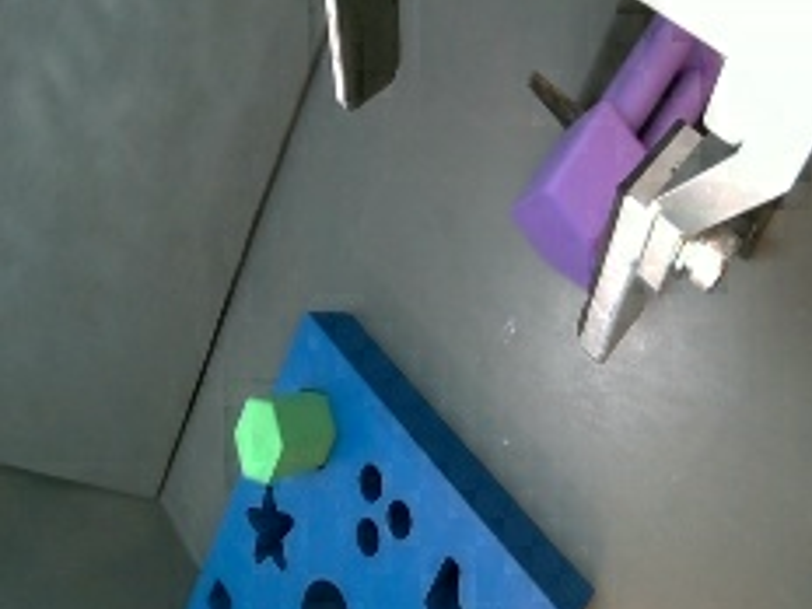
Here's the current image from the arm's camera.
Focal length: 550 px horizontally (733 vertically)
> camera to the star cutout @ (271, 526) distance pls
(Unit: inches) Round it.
It's 16 in away.
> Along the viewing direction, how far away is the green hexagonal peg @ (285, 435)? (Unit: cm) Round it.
Somewhere near 33 cm.
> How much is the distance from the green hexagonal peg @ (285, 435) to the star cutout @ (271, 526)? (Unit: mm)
114 mm or so.
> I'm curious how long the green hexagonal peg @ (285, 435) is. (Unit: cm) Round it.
Looks like 6 cm.
